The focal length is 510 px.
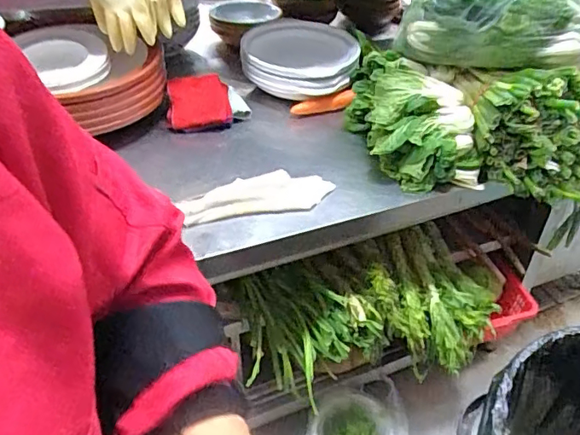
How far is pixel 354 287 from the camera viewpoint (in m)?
1.080

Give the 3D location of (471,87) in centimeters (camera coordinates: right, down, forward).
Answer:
(43.9, -31.4, 118.4)

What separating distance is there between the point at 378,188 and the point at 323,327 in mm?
311

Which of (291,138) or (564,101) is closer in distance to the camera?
(564,101)

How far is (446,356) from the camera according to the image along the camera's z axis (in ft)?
3.785

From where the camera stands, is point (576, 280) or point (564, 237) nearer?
point (564, 237)

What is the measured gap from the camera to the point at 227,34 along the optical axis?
1579 mm

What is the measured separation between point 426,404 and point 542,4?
116.3 cm

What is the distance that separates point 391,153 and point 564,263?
1109 mm

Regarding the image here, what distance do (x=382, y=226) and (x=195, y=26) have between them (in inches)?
34.92

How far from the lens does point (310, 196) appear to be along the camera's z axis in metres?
1.031

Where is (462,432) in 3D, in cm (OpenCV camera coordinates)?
(29.0, 36.0, 85.0)

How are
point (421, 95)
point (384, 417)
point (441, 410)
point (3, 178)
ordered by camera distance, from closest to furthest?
1. point (3, 178)
2. point (421, 95)
3. point (384, 417)
4. point (441, 410)

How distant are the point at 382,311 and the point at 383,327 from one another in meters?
0.039

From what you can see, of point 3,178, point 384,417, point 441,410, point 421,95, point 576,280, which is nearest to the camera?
point 3,178

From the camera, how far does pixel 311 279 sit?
110.8cm

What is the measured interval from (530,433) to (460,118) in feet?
2.110

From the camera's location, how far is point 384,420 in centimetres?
131.9

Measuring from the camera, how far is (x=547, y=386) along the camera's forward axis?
907 millimetres

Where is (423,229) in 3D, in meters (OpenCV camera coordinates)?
(0.340, 0.030, 1.272)

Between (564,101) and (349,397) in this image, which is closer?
(564,101)

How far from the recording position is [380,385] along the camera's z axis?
1321 mm

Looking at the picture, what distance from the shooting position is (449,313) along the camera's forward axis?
118.1 cm
